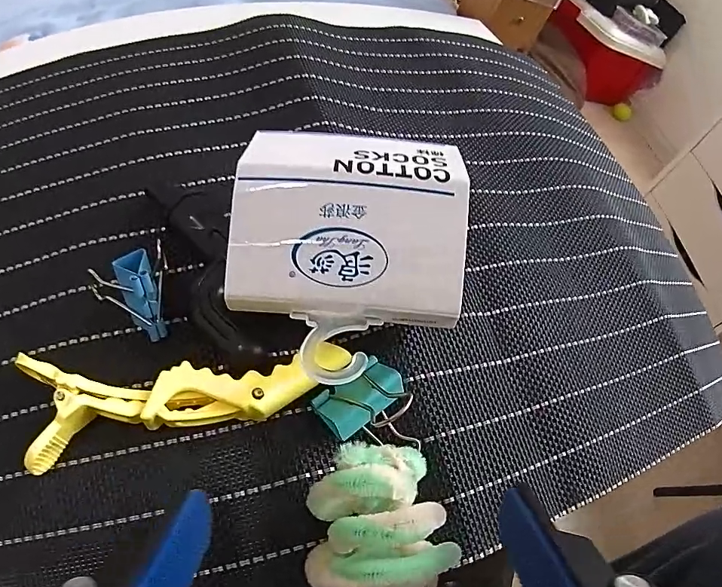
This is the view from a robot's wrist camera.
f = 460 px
**Question:** In this picture, how far from the camera is point (635, 136)? Roughly is fine.
**Answer:** Point (635, 136) has a depth from the camera of 134 centimetres.

**Question:** Find the distance between point (515, 535) and point (570, 572). Roughly is fine.
**Answer:** Point (570, 572) lies at a distance from point (515, 535) of about 3 centimetres.

**Question:** In this photo, does point (151, 481) lie less than 20 centimetres from the point the shot was taken from? (Y/N)
**Answer:** Y.

**Question:** Using depth, how far is point (664, 408) from point (278, 565)? Roughly is fine.
**Answer:** A string stretched from point (664, 408) to point (278, 565) would measure 18 centimetres.

**Question:** Depth reading at point (681, 434)? Roughly is fine.
**Answer:** The depth at point (681, 434) is 17 centimetres.

